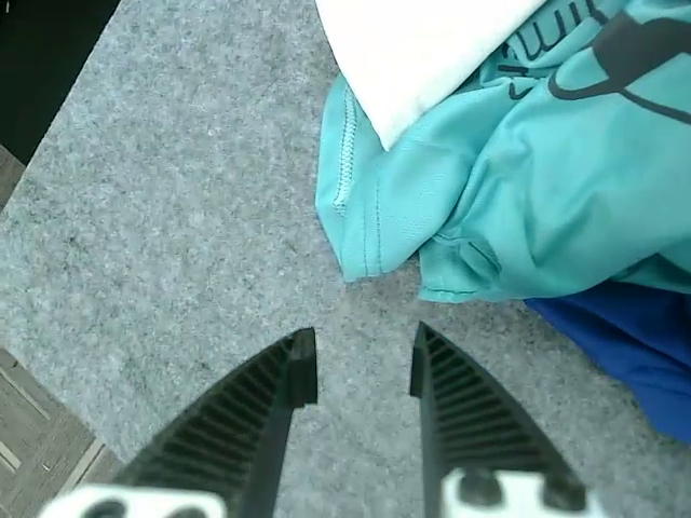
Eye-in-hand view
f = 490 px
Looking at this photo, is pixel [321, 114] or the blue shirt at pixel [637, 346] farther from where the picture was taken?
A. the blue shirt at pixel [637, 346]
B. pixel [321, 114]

B

